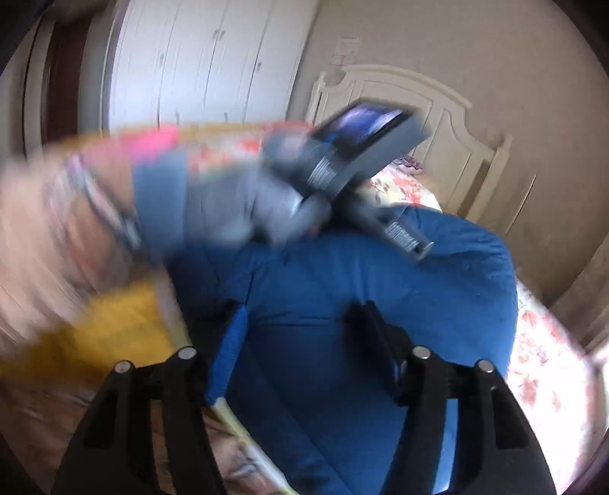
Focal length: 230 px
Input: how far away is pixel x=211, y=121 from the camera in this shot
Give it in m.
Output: The depth is 1.730 m.
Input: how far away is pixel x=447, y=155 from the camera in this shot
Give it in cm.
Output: It's roughly 103.8 cm from the lens.
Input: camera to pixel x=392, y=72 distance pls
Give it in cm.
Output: Roughly 110.0 cm.
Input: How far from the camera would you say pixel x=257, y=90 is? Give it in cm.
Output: The camera is 176.2 cm from pixel x=257, y=90.
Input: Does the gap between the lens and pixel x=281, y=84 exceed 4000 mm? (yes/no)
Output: No.
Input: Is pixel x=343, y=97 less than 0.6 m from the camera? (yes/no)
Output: No.
